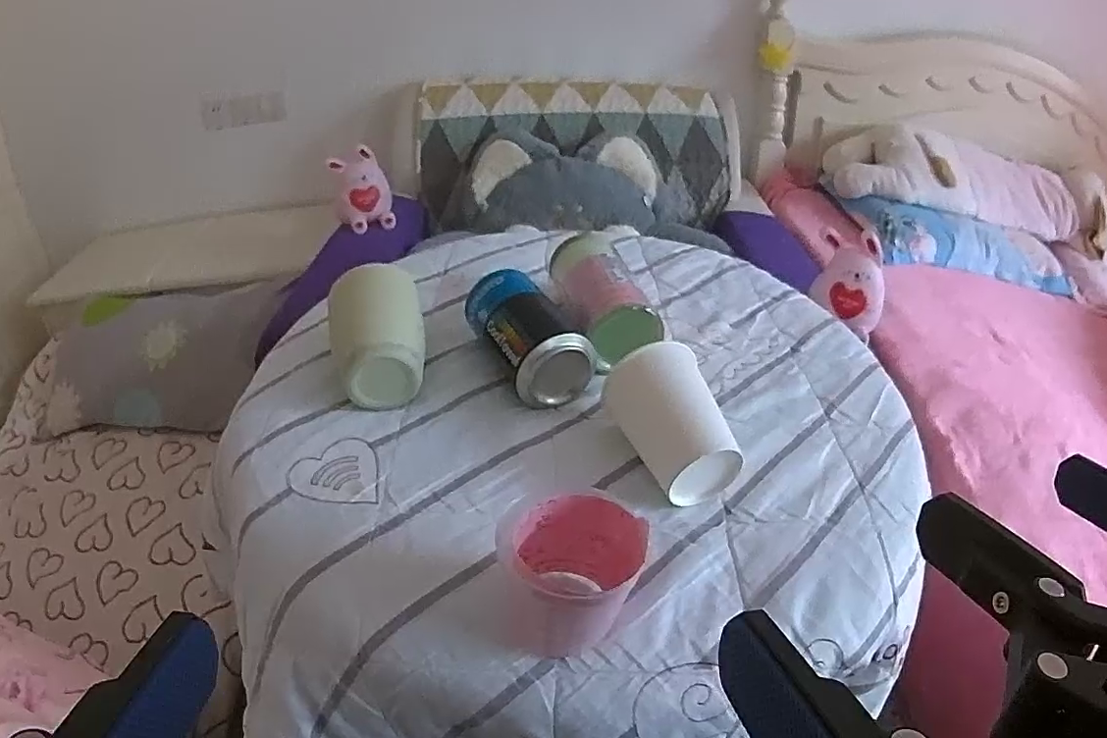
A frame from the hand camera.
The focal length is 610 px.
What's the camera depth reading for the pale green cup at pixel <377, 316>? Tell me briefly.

The distance from the camera to the pale green cup at pixel <377, 316> is 43.5 centimetres.

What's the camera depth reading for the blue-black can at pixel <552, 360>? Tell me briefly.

The distance from the camera to the blue-black can at pixel <552, 360> is 41.0 centimetres.

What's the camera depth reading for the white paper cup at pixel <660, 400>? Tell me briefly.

The distance from the camera to the white paper cup at pixel <660, 400> is 35.3 centimetres.

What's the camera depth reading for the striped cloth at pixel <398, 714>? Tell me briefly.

The distance from the camera to the striped cloth at pixel <398, 714> is 31.4 centimetres.

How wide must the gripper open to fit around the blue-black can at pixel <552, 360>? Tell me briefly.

The width of the blue-black can at pixel <552, 360> is 5.3 centimetres.

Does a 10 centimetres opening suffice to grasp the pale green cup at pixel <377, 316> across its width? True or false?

True.

